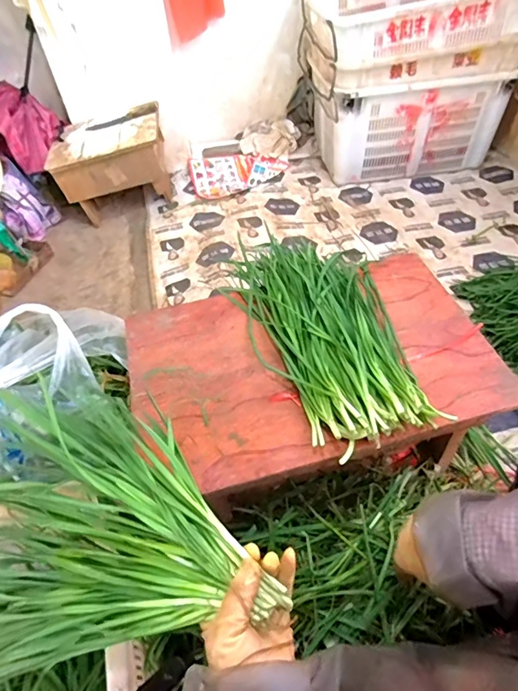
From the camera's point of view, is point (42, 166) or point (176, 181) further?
point (176, 181)

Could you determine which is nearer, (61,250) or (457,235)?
(457,235)

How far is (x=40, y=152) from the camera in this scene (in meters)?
1.434

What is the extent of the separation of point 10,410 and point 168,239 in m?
0.859

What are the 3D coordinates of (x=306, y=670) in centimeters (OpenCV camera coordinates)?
(3.7, 25.6, 35.2)

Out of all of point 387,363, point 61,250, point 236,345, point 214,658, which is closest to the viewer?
point 214,658

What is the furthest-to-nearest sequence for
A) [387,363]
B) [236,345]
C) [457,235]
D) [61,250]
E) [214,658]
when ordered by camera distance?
[61,250] > [457,235] > [236,345] > [387,363] > [214,658]

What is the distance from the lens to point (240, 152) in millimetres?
1680

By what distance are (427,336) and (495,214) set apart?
92.5cm

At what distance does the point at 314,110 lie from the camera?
1638 mm

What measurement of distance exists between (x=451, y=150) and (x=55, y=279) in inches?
54.14

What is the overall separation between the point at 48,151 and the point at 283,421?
1.261 m

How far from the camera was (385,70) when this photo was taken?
1.287 metres

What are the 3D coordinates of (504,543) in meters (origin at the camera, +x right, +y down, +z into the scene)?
(0.219, 0.177, 0.399)

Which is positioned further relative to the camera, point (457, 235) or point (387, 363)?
point (457, 235)

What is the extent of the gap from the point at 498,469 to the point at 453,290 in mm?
534

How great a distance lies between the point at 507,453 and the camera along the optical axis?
92.6 cm

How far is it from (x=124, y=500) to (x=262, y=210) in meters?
1.218

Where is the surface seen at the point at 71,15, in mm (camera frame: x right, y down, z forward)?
(-539, -948, 1284)

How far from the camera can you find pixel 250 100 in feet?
5.446

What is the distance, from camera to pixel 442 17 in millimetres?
1206

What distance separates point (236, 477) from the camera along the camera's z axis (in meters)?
0.623

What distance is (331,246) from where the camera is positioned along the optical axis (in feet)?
4.543
